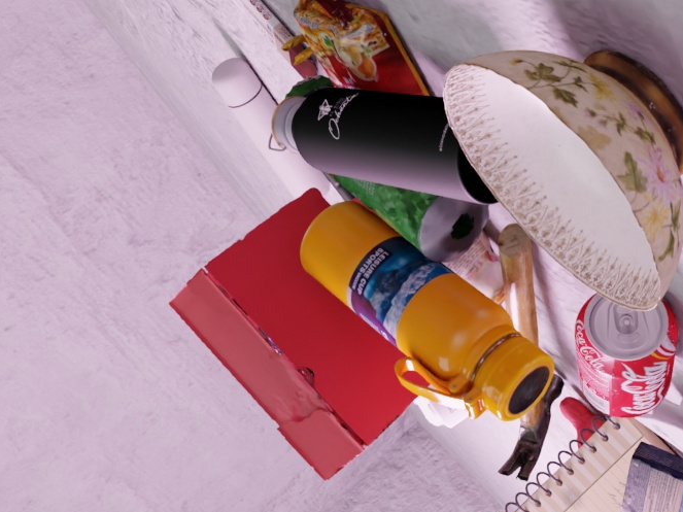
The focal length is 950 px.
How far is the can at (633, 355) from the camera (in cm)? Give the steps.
Opposite edges: (609, 300), (609, 416)
Physical span across the view ≈ 7.6 cm
Apparent span = 416 − 300 = 116 px
Distance = focal length × physical span ÷ apparent span = 950 × 7.6 ÷ 116 = 62.2 cm
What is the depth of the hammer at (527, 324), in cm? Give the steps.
Opposite edges: (520, 227), (522, 480)
Physical span across the view ≈ 22.5 cm
Apparent span = √((522 − 520)² + (480 − 227)²) = 253 px
Distance = focal length × physical span ÷ apparent span = 950 × 22.5 ÷ 253 = 84.5 cm
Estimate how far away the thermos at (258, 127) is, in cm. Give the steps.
Opposite edges: (227, 59), (323, 194)
Physical span across the view ≈ 21.6 cm
Apparent span = √((323 − 227)² + (194 − 59)²) = 166 px
Distance = focal length × physical span ÷ apparent span = 950 × 21.6 ÷ 166 = 123.6 cm
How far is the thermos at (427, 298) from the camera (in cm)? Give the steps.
Opposite edges: (304, 233), (536, 404)
Physical span across the view ≈ 23.0 cm
Apparent span = √((536 − 304)² + (404 − 233)²) = 288 px
Distance = focal length × physical span ÷ apparent span = 950 × 23.0 ÷ 288 = 75.9 cm
